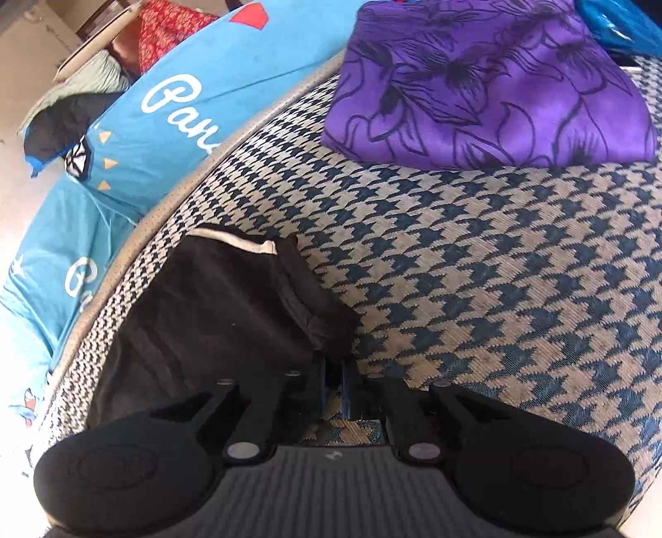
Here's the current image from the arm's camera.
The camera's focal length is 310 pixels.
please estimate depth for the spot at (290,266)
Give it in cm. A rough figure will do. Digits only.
20

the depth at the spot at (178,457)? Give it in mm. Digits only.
50

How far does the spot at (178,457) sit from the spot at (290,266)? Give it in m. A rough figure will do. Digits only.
0.15

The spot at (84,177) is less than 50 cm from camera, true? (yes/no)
yes

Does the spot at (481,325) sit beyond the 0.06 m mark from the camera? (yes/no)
yes

